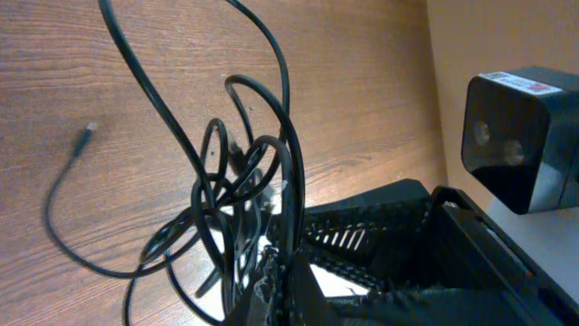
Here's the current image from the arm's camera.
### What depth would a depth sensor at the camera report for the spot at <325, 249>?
15.0 centimetres

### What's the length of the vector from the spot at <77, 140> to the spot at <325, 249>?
24.4 centimetres

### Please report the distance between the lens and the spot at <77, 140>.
26.0 centimetres

